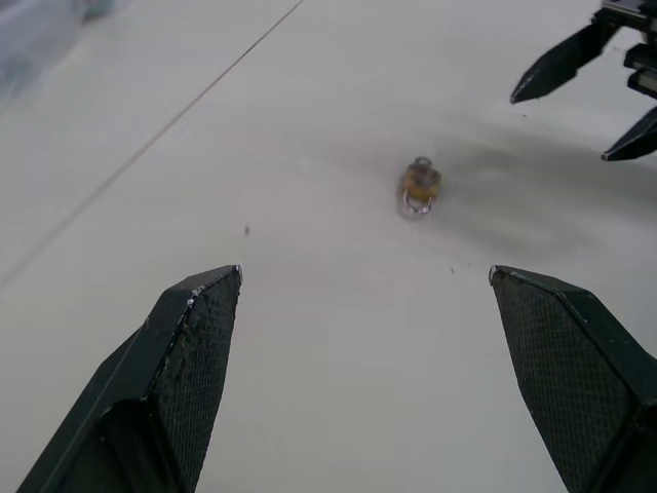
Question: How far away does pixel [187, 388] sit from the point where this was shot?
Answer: About 6.7cm.

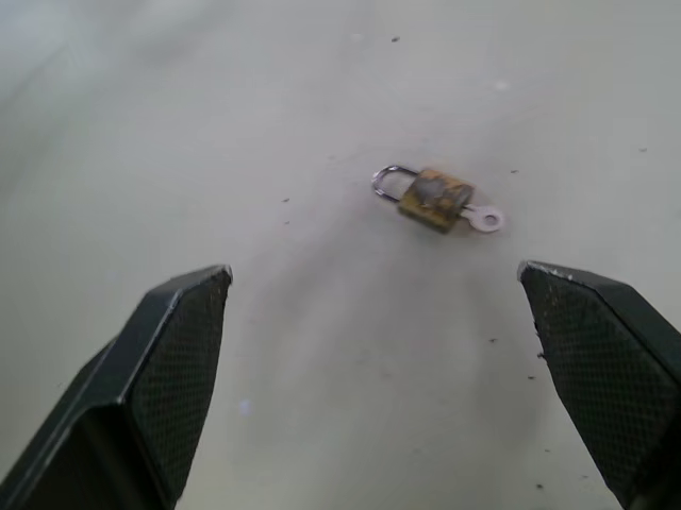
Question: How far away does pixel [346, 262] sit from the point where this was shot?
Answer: About 16.1cm.

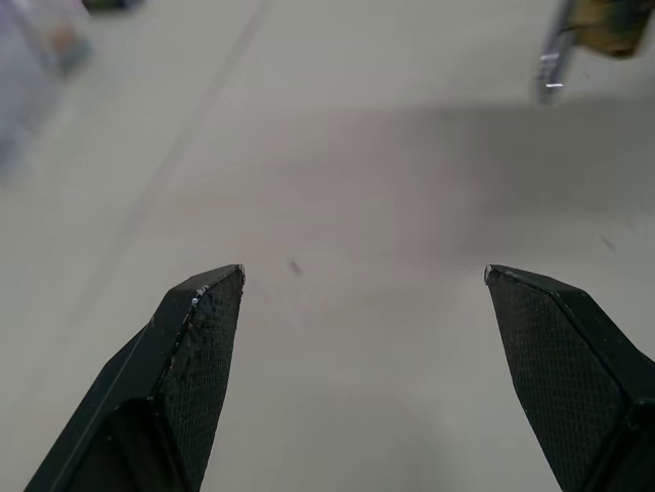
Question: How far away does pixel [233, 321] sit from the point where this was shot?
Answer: About 9.5cm.

